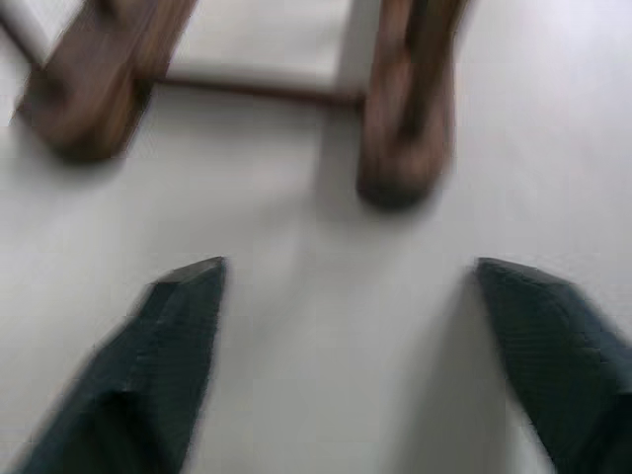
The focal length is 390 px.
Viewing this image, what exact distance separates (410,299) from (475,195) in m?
0.037

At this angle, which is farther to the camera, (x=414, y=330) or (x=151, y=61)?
(x=151, y=61)

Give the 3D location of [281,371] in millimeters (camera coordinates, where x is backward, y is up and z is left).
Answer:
(-90, -31, 8)

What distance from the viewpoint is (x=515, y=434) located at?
0.085m

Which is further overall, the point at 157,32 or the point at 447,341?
the point at 157,32

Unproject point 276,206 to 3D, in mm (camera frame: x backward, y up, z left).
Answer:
(-109, 9, 11)

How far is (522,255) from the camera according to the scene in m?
0.104

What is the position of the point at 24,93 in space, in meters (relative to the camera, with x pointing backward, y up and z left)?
(-0.116, 0.044, 0.089)

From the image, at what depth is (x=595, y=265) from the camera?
0.102 m

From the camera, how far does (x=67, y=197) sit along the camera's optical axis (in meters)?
0.110

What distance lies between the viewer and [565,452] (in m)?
0.066

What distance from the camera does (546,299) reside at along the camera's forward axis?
7.2 cm

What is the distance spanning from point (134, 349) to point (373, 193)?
2.78 inches

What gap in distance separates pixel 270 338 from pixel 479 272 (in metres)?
0.057

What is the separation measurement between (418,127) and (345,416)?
0.074 meters

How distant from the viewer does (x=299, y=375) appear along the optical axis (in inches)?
3.55

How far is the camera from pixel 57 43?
0.123 m

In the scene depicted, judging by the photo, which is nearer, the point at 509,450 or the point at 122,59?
the point at 509,450

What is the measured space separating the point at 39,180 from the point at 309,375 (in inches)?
3.77

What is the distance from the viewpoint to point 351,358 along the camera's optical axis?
3.65 inches

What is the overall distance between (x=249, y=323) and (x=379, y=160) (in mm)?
54
